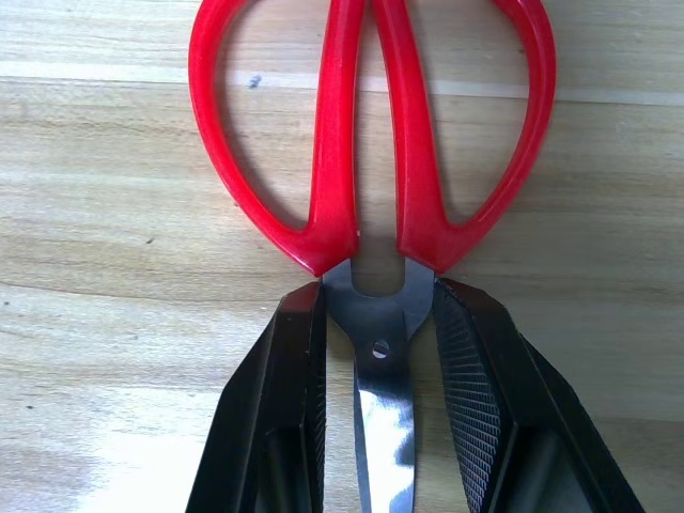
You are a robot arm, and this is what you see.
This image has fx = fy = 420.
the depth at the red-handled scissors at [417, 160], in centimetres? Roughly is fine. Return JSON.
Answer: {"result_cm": 10}
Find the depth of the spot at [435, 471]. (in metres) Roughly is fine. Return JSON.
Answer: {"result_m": 0.09}
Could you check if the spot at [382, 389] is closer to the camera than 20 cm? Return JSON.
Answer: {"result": true}
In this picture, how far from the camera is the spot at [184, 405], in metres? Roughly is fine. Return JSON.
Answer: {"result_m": 0.10}
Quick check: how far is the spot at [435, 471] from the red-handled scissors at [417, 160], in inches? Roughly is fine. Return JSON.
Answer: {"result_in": 3}
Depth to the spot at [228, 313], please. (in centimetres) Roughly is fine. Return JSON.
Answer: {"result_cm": 10}
